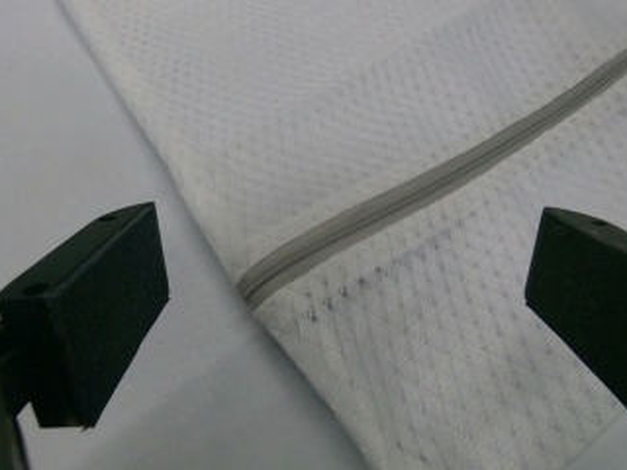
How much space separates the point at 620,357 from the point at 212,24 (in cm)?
22.7

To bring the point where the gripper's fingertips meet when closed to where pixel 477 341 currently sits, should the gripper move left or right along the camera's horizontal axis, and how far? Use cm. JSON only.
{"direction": "right", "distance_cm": 4.0}

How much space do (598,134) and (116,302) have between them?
0.191 m

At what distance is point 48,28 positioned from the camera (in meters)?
0.228

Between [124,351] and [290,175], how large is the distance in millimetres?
104

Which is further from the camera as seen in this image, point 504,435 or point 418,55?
point 418,55

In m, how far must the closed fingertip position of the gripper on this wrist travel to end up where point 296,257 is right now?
0.041

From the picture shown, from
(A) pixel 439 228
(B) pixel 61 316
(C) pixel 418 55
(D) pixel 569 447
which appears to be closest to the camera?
(B) pixel 61 316

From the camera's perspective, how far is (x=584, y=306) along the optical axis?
0.083 meters

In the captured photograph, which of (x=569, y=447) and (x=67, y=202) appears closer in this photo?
(x=569, y=447)

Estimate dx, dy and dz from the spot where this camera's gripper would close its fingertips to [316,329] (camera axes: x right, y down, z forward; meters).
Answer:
(-0.010, 0.028, 0.022)

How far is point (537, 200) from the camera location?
0.520ft

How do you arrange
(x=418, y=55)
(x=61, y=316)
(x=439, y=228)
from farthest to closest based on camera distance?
(x=418, y=55) > (x=439, y=228) > (x=61, y=316)

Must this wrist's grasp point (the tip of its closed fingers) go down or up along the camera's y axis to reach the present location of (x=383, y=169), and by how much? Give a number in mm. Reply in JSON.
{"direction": "up", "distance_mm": 28}

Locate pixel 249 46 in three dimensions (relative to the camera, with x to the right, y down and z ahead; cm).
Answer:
(-3.2, -9.5, 21.4)

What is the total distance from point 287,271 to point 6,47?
19.9cm

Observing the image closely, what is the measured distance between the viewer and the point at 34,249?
154 mm

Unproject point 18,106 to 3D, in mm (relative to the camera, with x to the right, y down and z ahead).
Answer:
(-136, -59, 196)

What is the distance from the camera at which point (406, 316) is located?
0.136 meters

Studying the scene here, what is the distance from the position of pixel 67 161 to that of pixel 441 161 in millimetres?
153

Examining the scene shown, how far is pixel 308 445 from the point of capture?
0.385 feet

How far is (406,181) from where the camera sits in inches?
6.49

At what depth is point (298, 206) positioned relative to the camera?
0.161m

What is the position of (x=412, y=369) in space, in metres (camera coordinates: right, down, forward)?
(0.030, 0.040, 0.128)

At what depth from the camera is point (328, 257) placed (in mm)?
148

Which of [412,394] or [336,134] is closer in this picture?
[412,394]

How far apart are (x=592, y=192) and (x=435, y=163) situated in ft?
0.196
